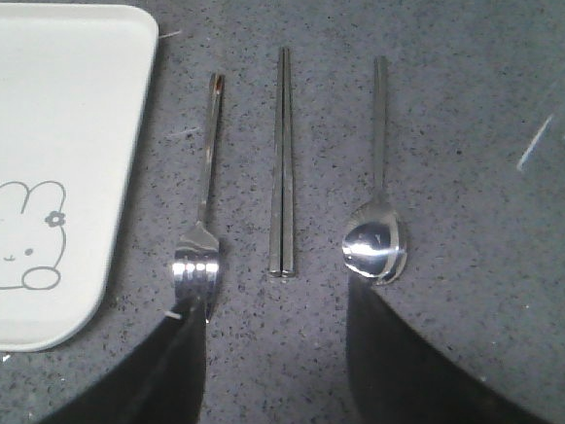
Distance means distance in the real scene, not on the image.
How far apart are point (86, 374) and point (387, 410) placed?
198mm

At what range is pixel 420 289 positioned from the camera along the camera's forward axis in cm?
26.7

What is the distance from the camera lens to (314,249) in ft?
0.91

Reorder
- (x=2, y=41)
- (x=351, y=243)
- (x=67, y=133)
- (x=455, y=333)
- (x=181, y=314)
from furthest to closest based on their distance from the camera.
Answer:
1. (x=2, y=41)
2. (x=67, y=133)
3. (x=351, y=243)
4. (x=455, y=333)
5. (x=181, y=314)

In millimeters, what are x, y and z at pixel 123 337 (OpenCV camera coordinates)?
(-83, 65, 250)

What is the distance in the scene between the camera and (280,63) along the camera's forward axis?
0.35m

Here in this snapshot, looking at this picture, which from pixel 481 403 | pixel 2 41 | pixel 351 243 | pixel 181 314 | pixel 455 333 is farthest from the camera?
pixel 2 41

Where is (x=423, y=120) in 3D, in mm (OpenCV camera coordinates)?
(96, -63, 329)

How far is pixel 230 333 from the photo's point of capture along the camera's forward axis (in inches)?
9.95

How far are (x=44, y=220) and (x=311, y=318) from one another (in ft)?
0.55

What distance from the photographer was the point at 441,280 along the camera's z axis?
269 mm

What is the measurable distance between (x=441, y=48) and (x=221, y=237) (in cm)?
22.6

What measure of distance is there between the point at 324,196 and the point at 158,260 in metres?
0.11

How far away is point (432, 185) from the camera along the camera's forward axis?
0.991 ft

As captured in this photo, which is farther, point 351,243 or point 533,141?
point 533,141

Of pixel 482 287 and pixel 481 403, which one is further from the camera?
pixel 482 287

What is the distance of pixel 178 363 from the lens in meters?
0.09

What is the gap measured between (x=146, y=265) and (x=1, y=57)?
21.1 centimetres

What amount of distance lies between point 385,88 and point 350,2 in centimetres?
10.0

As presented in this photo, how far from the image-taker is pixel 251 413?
0.23 m

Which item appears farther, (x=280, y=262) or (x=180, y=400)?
(x=280, y=262)

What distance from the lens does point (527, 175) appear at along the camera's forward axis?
0.31m

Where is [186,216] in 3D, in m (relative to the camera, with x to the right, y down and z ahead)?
(-0.058, 0.003, 0.287)
